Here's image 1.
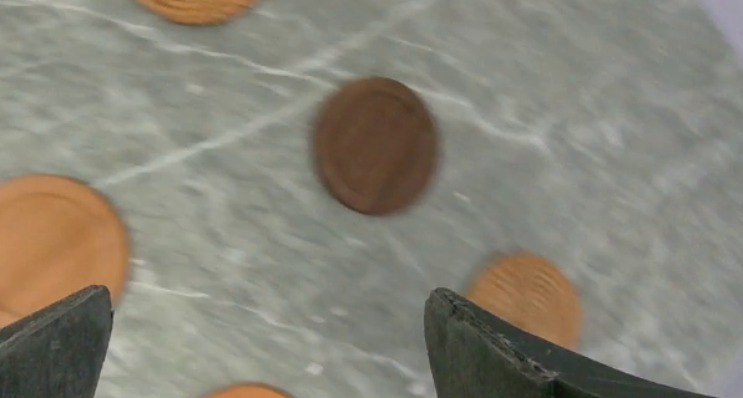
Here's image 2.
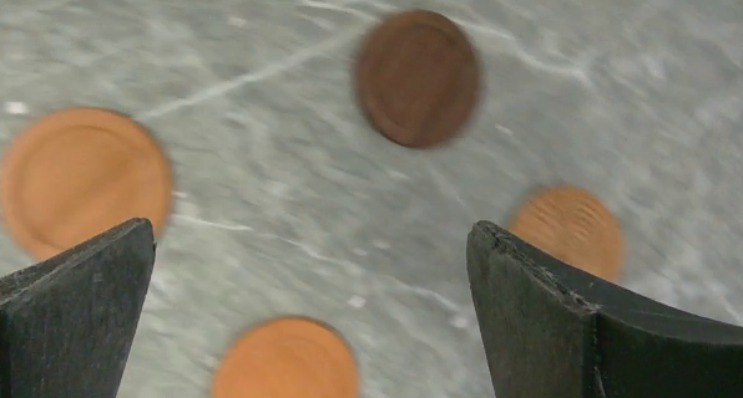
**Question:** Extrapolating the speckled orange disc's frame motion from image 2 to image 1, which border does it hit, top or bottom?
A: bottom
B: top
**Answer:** A: bottom

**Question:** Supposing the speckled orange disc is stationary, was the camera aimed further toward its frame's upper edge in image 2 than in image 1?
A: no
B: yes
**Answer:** A: no

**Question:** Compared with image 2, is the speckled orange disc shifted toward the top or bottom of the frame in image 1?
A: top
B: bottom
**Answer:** B: bottom

